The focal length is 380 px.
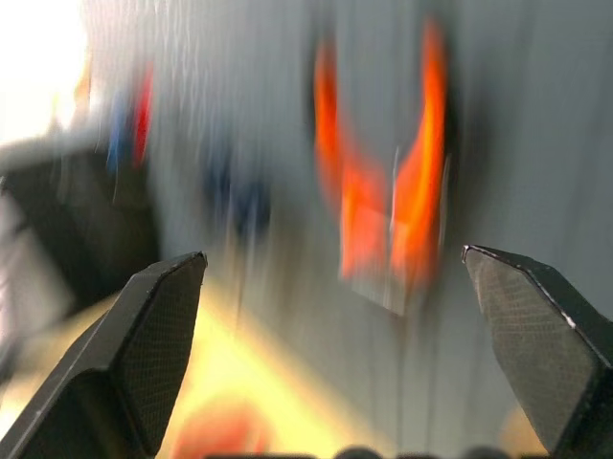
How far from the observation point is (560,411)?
0.067 metres

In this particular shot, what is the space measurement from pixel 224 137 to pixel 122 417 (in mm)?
246

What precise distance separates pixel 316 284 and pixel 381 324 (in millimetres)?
62

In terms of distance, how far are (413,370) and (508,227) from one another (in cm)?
13.0

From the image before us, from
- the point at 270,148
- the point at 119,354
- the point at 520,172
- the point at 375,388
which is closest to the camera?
the point at 119,354

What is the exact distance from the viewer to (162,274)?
0.258 feet

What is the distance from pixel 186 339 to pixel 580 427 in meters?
0.079

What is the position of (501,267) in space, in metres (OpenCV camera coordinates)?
(0.046, 0.009, 0.086)

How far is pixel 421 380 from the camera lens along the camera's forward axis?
0.236m

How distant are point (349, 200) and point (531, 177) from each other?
9.4 centimetres

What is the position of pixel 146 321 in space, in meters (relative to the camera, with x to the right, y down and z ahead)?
(-0.029, 0.017, 0.069)

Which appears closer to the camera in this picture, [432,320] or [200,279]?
[200,279]

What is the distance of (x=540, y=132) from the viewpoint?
124 millimetres

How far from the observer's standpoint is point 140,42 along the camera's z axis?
1.058ft

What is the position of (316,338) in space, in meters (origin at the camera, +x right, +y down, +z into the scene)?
(0.013, 0.096, 0.332)

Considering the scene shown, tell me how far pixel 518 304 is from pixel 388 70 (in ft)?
0.366

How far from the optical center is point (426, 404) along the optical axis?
24.5 cm

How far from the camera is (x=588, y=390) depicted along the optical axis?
6.1 centimetres

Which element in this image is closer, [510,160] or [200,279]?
[200,279]

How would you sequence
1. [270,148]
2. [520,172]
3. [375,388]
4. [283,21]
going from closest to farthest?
[520,172] < [283,21] < [270,148] < [375,388]

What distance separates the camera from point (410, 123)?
0.159m

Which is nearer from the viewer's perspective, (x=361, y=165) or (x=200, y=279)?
(x=200, y=279)

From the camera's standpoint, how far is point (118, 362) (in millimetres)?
60
